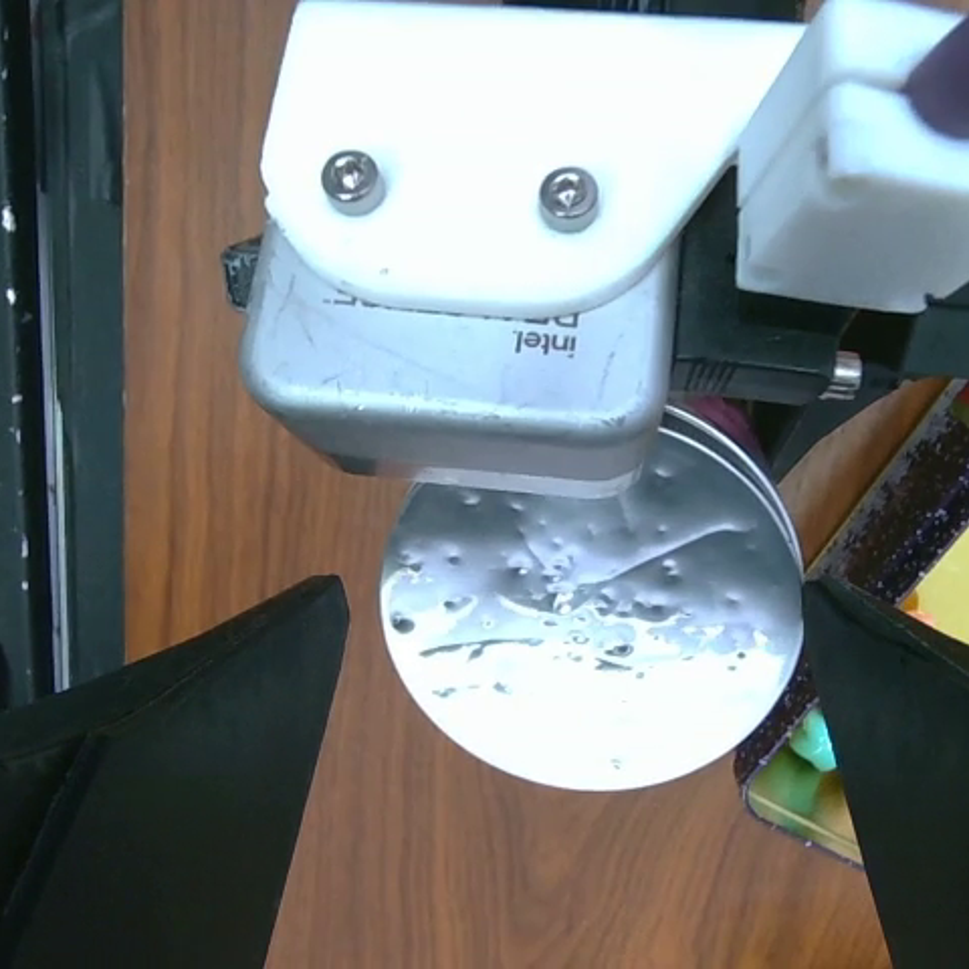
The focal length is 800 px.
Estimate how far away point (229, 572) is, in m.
0.28
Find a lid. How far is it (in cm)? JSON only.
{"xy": [592, 647], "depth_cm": 16.0}
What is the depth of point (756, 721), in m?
0.16
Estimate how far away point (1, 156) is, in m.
0.23
